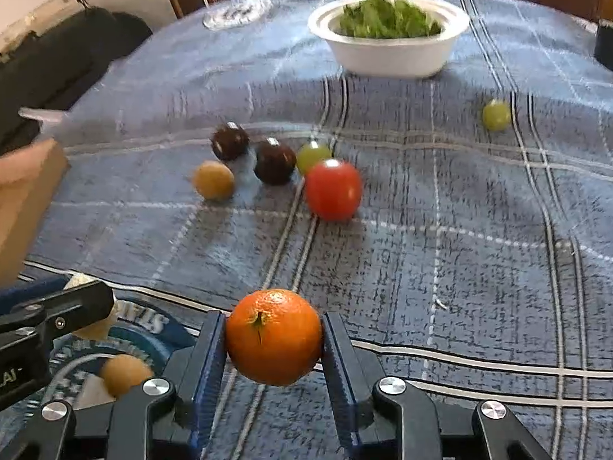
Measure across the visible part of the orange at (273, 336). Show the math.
True size ≈ 3.3 cm
Opposite edges: (271, 386), (276, 288)
Size in pixels = √((276 - 271)² + (386 - 288)²) = 98 px
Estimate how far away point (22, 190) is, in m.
0.330
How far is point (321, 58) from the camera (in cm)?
33.9
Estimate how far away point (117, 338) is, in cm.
18.4
